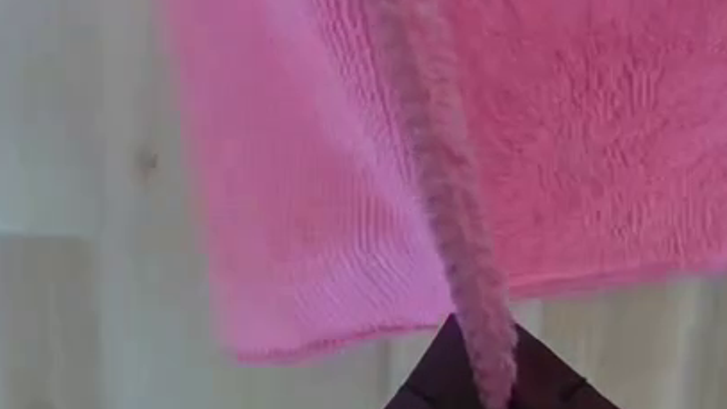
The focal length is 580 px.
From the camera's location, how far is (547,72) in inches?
5.99

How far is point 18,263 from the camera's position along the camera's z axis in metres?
0.189

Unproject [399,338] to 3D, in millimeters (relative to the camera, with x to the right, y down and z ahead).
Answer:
(11, 40, 172)

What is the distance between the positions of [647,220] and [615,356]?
4.1cm

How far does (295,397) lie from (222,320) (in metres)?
0.033

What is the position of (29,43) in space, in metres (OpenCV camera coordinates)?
(-0.096, -0.046, 0.178)

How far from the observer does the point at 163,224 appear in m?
0.179

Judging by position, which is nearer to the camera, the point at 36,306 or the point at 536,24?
the point at 536,24

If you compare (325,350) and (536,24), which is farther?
(325,350)

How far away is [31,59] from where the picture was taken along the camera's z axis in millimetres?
178

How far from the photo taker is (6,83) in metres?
0.181

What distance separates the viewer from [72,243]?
18.5 centimetres

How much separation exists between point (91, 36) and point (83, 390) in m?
0.110

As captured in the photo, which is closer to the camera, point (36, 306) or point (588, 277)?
point (588, 277)

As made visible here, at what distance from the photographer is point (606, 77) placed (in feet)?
0.492

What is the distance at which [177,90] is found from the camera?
0.564 ft

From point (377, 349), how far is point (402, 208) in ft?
0.148

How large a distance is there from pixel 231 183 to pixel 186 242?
24 millimetres

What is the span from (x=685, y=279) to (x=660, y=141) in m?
0.040

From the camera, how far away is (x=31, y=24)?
17.7 centimetres

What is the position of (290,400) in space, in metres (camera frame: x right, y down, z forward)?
(-0.023, 0.062, 0.181)
